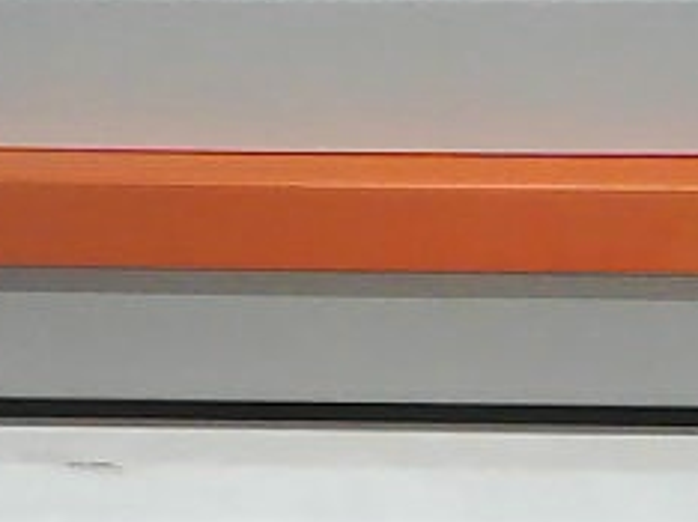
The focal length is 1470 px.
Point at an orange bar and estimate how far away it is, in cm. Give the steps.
Position in the image: (255, 210)
Edges: (267, 269), (268, 153)
Apparent size = sqrt((268 - 267)**2 + (269 - 153)**2) = 116 px
Real size ~ 2.8 cm
Depth = focal length * real size / apparent size = 1470 * 2.8 / 116 = 35.5 cm
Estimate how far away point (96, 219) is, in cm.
34.4
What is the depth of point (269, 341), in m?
0.375
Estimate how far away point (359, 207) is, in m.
0.342
